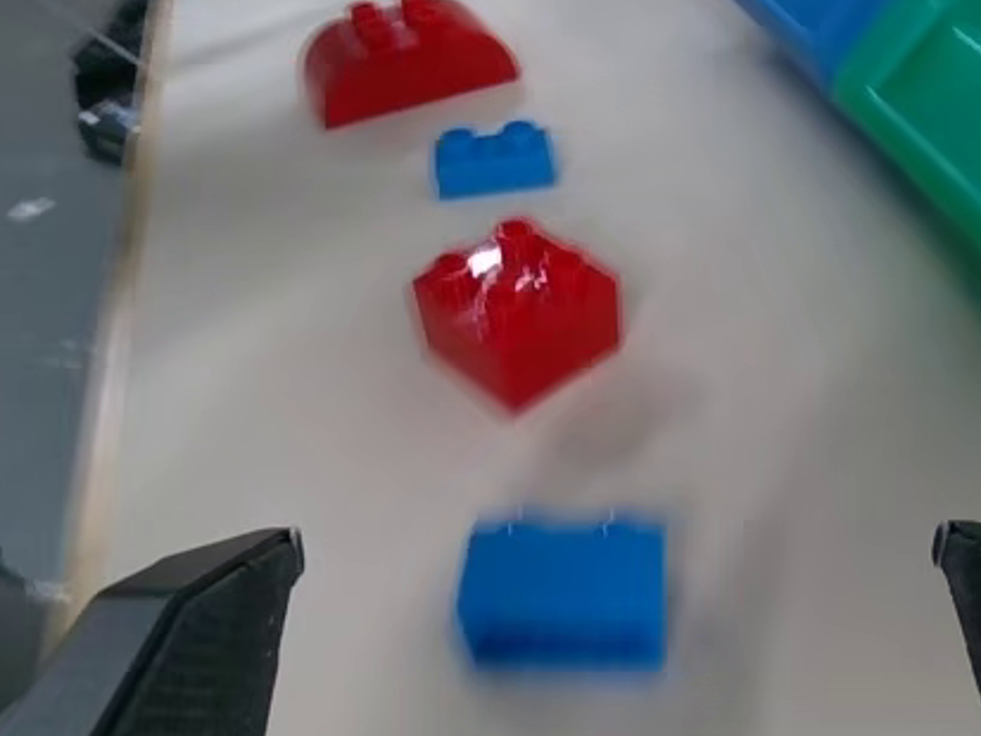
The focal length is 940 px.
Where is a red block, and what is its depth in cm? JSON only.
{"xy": [383, 60], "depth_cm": 27.3}
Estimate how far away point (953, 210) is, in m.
0.185
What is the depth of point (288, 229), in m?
0.258
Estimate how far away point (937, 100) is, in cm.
19.0
